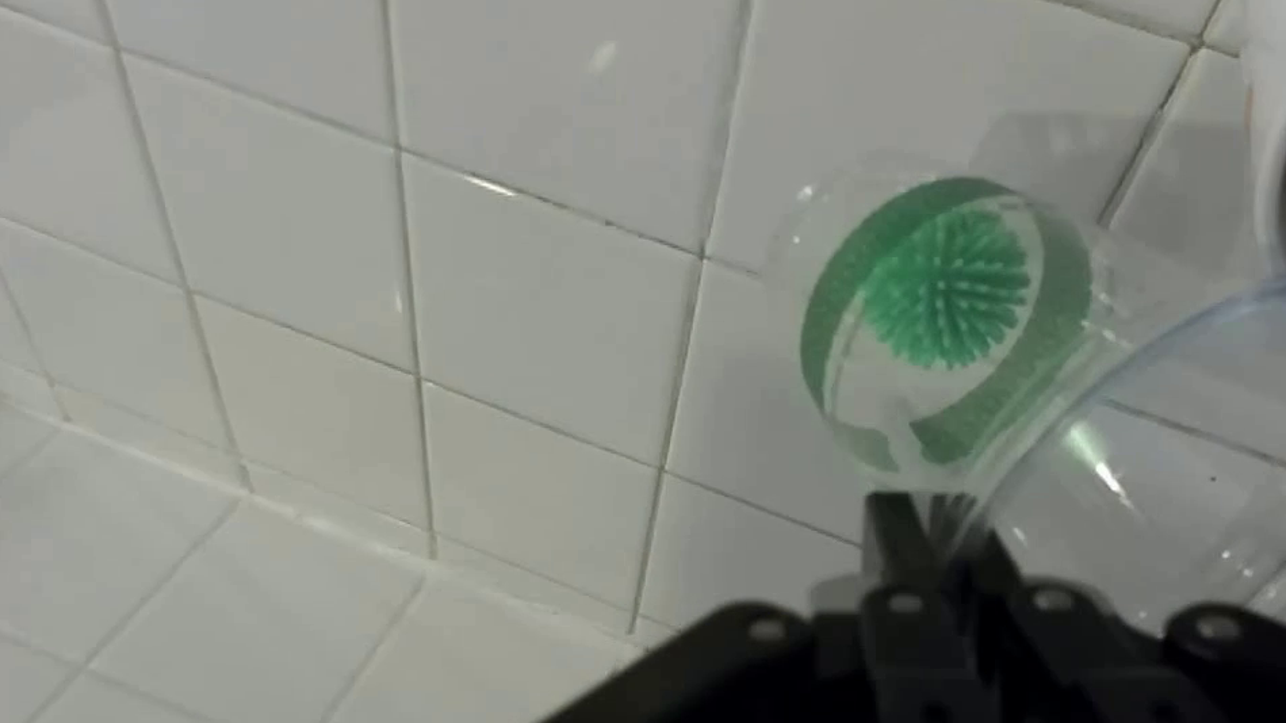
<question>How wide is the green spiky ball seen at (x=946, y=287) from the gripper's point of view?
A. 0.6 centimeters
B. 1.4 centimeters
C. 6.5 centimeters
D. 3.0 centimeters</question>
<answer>D. 3.0 centimeters</answer>
